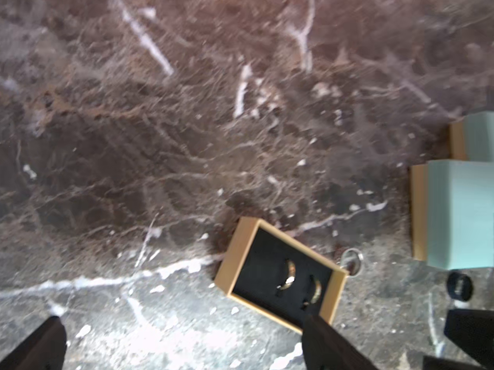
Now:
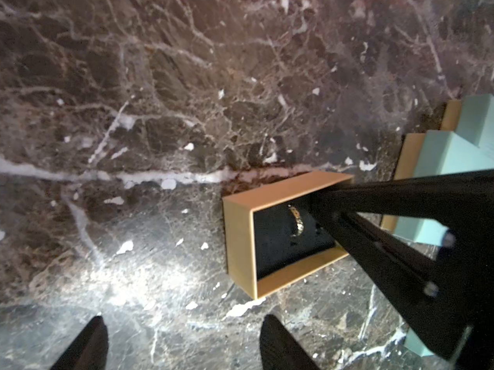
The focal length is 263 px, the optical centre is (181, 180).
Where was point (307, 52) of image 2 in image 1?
[284, 137]
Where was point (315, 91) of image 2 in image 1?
[301, 163]
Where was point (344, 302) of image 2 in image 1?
[397, 341]
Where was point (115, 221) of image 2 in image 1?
[160, 304]
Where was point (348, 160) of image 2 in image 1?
[353, 206]
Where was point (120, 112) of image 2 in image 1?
[151, 227]
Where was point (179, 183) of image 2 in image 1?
[202, 265]
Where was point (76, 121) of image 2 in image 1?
[123, 242]
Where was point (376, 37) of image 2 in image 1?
[347, 102]
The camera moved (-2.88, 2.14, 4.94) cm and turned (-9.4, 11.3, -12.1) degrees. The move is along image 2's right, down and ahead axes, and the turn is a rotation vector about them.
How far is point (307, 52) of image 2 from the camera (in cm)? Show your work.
Match in image 1: (284, 137)
Lens distortion: small, but non-square pixels can throw off triangulation
Estimated depth: about 15.8 cm
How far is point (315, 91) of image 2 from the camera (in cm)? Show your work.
Match in image 1: (301, 163)
Lens distortion: small, but non-square pixels can throw off triangulation
Estimated depth: about 16.7 cm
